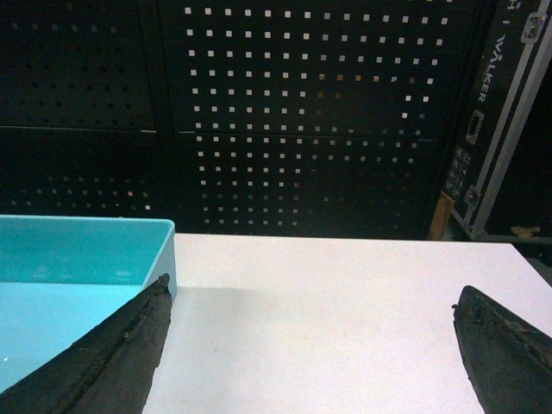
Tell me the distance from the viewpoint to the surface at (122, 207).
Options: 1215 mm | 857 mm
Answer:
857 mm
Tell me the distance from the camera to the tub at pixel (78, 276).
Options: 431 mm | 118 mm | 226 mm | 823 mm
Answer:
431 mm
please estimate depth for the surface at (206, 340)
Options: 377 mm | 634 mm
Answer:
377 mm
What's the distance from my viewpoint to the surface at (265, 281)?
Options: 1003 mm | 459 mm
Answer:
459 mm
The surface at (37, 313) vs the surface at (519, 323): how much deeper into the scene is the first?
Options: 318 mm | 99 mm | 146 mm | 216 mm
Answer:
318 mm
